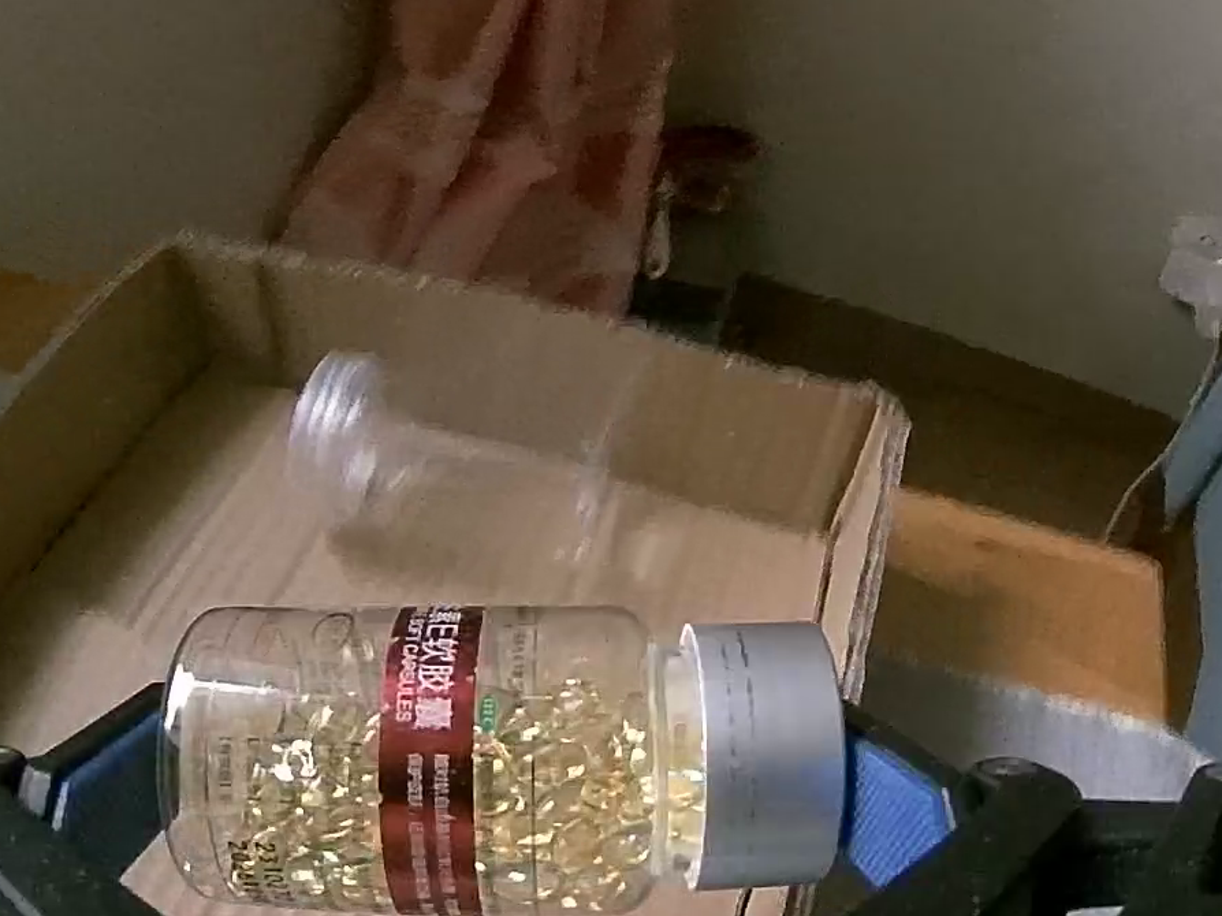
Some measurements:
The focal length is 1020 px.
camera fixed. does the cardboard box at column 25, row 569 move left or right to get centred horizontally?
Right
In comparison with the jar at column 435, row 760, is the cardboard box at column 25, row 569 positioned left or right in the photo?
Left
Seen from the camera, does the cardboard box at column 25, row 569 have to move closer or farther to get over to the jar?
Closer
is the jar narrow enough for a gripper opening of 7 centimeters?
Yes
